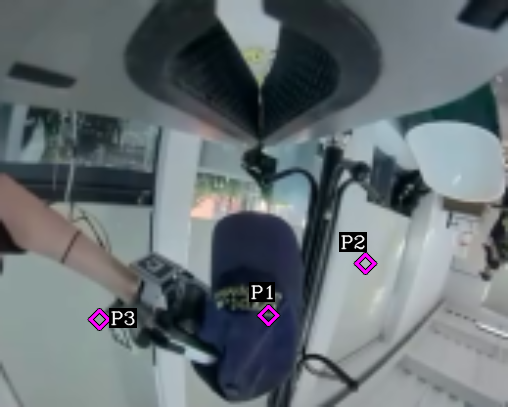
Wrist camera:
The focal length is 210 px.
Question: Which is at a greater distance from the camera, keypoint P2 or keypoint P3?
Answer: keypoint P2

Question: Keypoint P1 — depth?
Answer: 22.2 centimetres

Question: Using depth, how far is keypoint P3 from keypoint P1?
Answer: 85.3 centimetres

